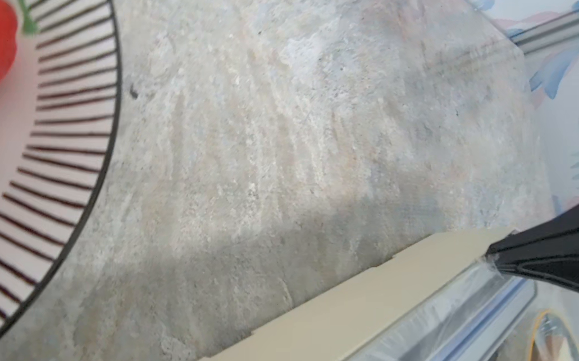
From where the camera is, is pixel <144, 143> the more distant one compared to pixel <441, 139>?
no
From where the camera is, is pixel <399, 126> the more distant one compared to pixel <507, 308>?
yes
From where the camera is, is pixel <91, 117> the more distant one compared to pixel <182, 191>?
no
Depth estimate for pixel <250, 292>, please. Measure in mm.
200 mm
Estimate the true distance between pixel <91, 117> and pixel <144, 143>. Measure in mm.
50 mm
